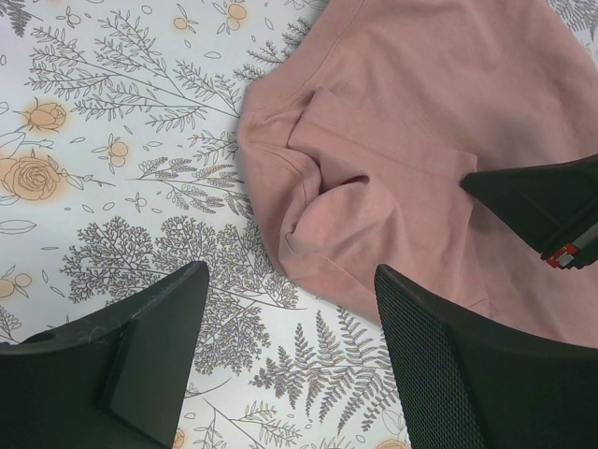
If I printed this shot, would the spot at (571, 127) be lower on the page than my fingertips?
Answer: No
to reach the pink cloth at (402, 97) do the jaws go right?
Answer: Yes
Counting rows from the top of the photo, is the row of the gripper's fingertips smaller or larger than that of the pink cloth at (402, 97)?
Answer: Larger
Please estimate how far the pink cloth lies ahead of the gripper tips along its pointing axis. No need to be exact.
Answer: 20 centimetres
